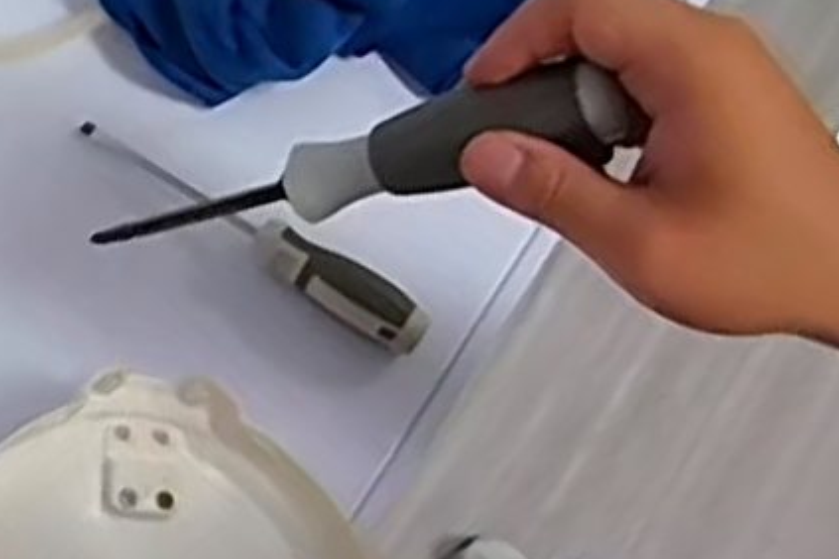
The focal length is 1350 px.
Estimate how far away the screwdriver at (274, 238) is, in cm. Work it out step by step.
Edges: (89, 120), (420, 340)
Physical size across the view ≈ 18.5 cm
Size in the image = √((420 - 89)² + (340 - 120)²) = 397 px
Depth = focal length × physical size / size in the image = 1350 × 18.5 / 397 = 62.9 cm
